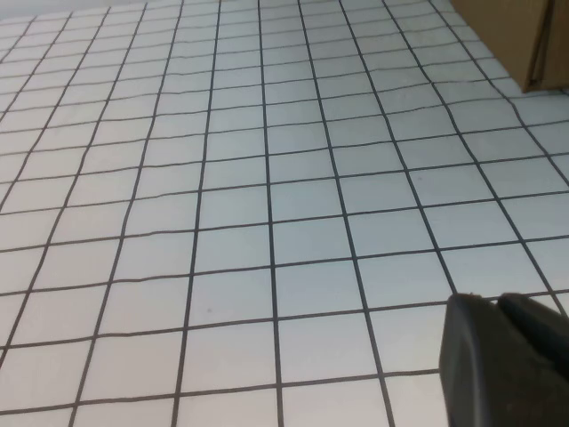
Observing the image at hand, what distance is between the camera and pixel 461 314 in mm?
107

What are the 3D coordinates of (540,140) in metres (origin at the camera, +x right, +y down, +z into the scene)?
(0.181, -0.055, 0.376)

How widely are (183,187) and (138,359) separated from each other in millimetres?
140

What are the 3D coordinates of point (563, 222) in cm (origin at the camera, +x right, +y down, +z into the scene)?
(16.4, 0.2, 31.4)

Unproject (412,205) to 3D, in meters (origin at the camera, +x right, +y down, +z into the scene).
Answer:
(0.084, -0.009, 0.338)

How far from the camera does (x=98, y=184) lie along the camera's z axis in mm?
384

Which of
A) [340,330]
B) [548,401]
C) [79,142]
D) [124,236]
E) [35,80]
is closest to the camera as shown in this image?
[548,401]

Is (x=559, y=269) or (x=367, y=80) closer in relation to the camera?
(x=559, y=269)

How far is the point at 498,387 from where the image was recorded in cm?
8.0

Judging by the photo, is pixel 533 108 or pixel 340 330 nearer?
pixel 340 330

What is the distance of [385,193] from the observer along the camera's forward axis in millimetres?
349

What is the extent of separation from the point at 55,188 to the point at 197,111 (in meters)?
0.131

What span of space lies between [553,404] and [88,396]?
0.749 feet

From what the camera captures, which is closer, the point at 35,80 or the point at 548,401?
the point at 548,401

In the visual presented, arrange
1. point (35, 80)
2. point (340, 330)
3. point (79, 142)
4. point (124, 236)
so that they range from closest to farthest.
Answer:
point (340, 330) → point (124, 236) → point (79, 142) → point (35, 80)

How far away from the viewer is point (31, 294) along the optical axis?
1.013ft

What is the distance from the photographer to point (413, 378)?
0.247 metres

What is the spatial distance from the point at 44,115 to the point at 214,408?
1.099 ft

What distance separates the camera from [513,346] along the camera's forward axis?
0.092 m

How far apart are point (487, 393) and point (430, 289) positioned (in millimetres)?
214

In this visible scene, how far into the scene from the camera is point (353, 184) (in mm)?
358

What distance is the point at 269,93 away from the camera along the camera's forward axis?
465 millimetres

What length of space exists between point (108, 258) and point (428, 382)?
7.66 inches
